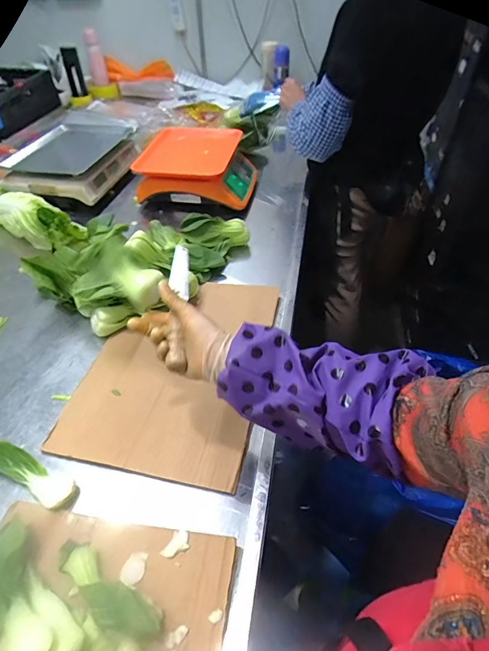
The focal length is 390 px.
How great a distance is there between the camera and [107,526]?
18.57 inches

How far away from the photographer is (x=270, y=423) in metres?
0.413

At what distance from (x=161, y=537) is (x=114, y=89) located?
1706 mm

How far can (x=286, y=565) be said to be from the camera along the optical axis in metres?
1.113

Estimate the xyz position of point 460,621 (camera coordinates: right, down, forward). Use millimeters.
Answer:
(108, 149, 195)

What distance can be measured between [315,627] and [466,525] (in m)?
1.059

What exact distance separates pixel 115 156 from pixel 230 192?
1.153 feet

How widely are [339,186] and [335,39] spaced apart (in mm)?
303

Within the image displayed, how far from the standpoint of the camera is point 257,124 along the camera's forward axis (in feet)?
3.696

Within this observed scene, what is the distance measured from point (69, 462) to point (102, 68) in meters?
1.583

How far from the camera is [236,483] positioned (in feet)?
1.678

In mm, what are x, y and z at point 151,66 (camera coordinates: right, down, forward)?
(-371, -1037, 1554)

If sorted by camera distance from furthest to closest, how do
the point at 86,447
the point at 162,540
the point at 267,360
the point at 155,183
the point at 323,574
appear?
the point at 323,574, the point at 155,183, the point at 86,447, the point at 162,540, the point at 267,360

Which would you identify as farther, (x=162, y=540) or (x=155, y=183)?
(x=155, y=183)

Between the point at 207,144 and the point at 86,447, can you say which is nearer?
the point at 86,447

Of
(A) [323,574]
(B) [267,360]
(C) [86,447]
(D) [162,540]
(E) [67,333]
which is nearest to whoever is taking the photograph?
(B) [267,360]

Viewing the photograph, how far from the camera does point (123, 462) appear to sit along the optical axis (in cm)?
54.5

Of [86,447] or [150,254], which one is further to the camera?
[150,254]

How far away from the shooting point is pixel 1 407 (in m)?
0.602

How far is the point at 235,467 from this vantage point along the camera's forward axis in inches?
20.70

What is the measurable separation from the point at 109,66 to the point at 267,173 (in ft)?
2.910

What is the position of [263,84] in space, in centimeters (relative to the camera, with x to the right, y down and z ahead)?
(7.3, -91.2, 147.1)

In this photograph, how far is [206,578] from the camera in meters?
0.427
